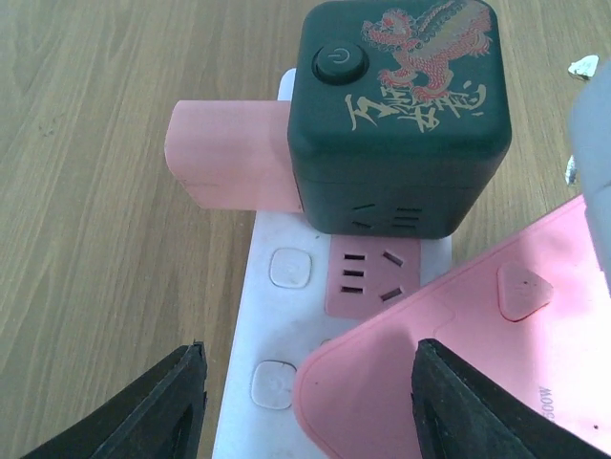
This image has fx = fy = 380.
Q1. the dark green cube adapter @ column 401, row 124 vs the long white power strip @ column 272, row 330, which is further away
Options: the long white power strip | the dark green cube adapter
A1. the long white power strip

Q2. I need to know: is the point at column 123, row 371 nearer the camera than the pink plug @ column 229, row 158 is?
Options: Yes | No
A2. No

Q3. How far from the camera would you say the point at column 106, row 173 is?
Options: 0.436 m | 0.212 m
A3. 0.212 m

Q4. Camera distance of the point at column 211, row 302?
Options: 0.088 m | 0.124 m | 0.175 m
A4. 0.175 m

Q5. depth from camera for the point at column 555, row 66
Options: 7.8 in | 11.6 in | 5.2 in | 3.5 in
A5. 7.8 in

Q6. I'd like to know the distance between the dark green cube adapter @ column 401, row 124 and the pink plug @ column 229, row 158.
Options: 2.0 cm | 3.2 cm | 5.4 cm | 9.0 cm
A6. 5.4 cm

